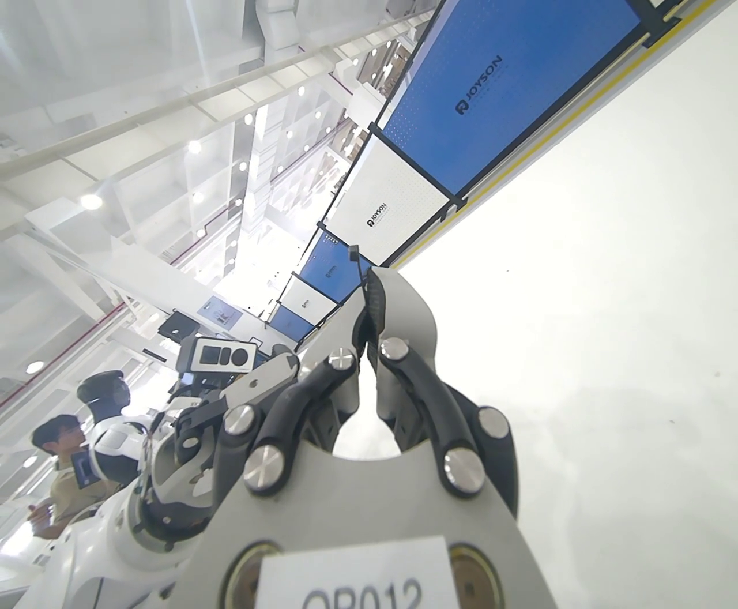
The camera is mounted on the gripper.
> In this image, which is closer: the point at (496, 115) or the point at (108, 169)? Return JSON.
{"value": "point at (496, 115)"}
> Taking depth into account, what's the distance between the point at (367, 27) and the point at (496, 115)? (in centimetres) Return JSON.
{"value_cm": 546}
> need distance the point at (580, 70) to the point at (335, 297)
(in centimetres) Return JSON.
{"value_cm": 282}
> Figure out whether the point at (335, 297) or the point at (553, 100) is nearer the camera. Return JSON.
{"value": "point at (553, 100)"}
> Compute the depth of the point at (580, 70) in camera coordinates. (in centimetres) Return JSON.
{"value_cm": 142}
